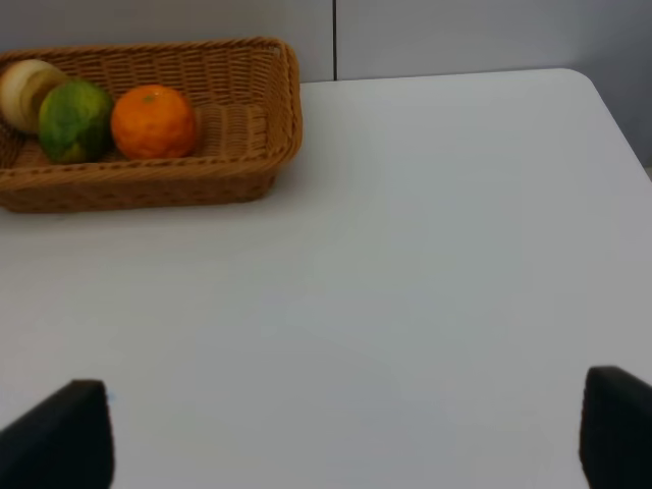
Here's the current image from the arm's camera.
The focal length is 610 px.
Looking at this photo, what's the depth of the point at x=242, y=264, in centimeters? 49.8 cm
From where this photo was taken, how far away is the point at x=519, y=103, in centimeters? 63.3 cm
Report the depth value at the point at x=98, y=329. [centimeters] 45.9 cm
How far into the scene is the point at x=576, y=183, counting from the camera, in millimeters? 549 mm
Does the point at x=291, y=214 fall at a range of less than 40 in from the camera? yes
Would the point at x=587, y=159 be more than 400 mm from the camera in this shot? yes
